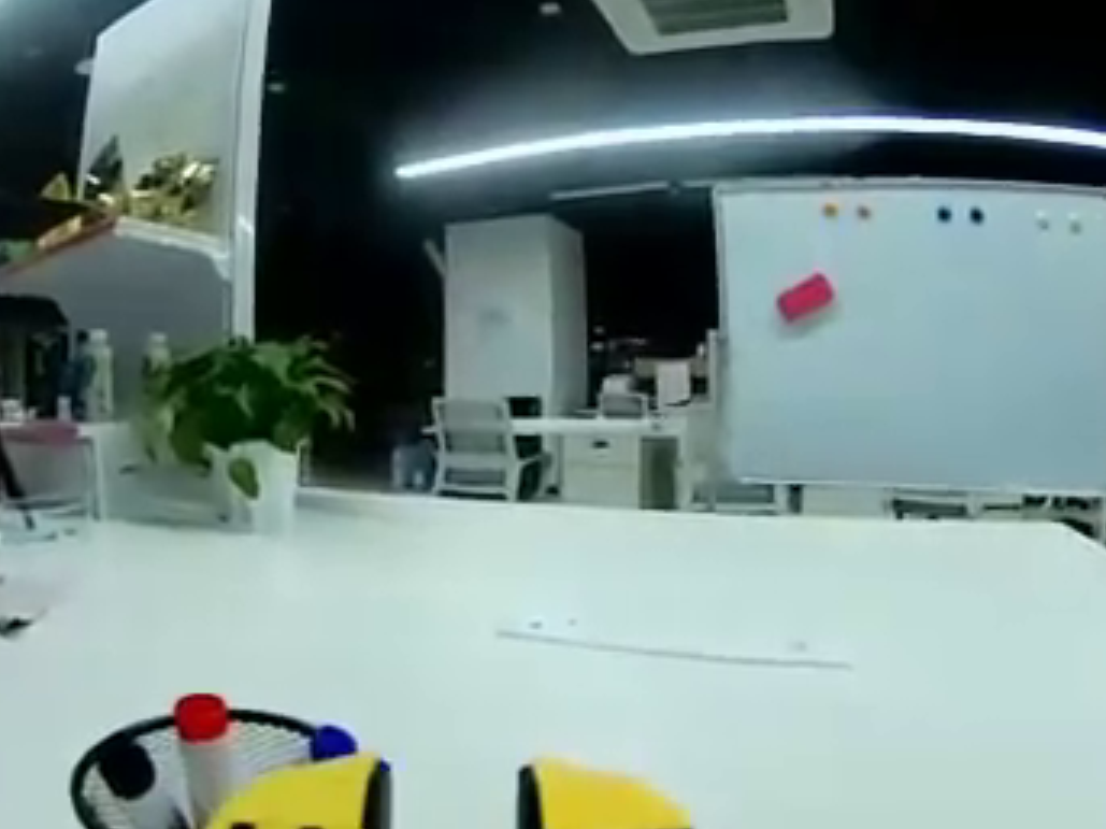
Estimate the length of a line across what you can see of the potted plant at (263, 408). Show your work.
Physical size ≈ 28.0 cm
Edges: (203, 466), (324, 351)
Apparent size = √((324 − 203)² + (466 − 351)²) = 167 px
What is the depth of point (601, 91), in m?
3.406
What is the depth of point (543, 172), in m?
5.163
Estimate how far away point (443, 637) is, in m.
0.566
